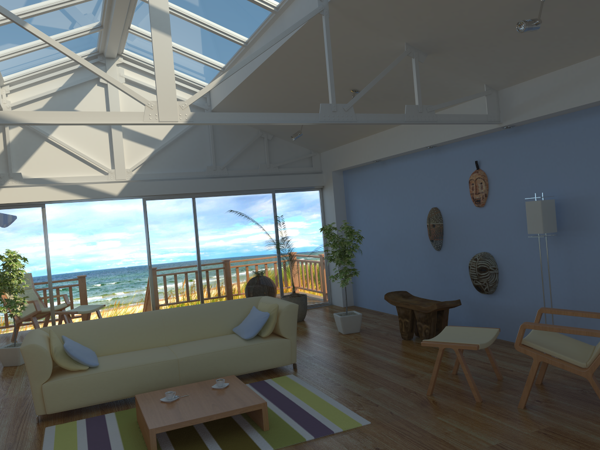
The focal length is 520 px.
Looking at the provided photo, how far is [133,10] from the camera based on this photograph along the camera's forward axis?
6.06 metres

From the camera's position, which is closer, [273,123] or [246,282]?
[273,123]

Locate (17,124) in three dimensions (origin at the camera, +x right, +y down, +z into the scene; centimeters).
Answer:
(-184, -66, 339)

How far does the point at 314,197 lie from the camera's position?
8.70 meters

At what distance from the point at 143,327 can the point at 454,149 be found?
12.9ft

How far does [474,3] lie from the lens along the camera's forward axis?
12.7ft

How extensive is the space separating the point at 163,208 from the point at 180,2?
3055 millimetres

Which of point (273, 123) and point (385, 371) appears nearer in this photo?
point (273, 123)

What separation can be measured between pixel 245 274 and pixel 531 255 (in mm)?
4372

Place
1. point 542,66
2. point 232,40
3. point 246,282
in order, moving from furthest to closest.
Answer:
1. point 246,282
2. point 232,40
3. point 542,66

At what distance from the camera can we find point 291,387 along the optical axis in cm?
452

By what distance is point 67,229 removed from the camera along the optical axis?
13.1m

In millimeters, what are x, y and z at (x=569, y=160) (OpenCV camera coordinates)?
(2410, -578, 4642)

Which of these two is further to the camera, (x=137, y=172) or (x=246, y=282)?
(x=246, y=282)

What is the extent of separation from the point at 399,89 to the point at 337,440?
372 centimetres

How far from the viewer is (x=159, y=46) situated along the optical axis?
12.3 feet

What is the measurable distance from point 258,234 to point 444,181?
3.20 metres

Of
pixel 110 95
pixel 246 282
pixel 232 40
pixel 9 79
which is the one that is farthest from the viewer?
pixel 246 282

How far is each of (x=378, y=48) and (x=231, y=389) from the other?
330 cm

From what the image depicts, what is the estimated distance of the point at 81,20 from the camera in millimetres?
6031

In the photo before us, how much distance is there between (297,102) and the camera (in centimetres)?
672

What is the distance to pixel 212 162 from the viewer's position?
796cm

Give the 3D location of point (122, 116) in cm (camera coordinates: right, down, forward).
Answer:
(-125, -76, 366)
